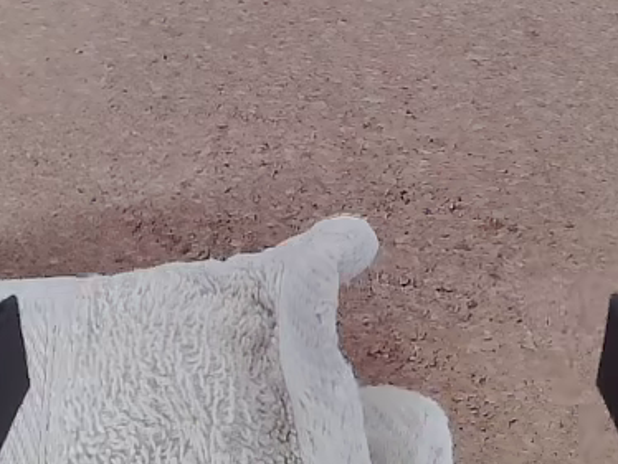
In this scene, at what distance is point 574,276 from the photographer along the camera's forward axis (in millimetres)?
180

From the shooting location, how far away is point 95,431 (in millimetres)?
169

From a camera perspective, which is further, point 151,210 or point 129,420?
point 151,210

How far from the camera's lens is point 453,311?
18.1 cm

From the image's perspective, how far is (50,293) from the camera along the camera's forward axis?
182 millimetres

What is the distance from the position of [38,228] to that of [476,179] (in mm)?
96

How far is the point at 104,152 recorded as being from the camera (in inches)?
7.82

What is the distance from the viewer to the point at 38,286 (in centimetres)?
18.3

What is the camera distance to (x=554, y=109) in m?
0.192

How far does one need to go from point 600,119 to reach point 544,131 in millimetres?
14

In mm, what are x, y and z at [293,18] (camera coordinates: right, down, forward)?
(-4, -49, 205)

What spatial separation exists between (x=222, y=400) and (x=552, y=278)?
0.071m

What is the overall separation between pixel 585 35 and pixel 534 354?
0.075 metres

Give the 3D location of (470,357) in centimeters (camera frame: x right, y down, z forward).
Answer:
(3.2, 2.5, 17.7)

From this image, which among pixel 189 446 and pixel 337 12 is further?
pixel 337 12

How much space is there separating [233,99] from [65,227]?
0.153ft

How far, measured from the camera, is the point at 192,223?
19.1cm

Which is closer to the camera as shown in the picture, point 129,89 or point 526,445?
point 526,445

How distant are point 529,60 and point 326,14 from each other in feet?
0.156

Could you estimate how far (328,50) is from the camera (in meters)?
0.202

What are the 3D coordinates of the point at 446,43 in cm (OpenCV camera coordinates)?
(3.1, -4.2, 20.0)
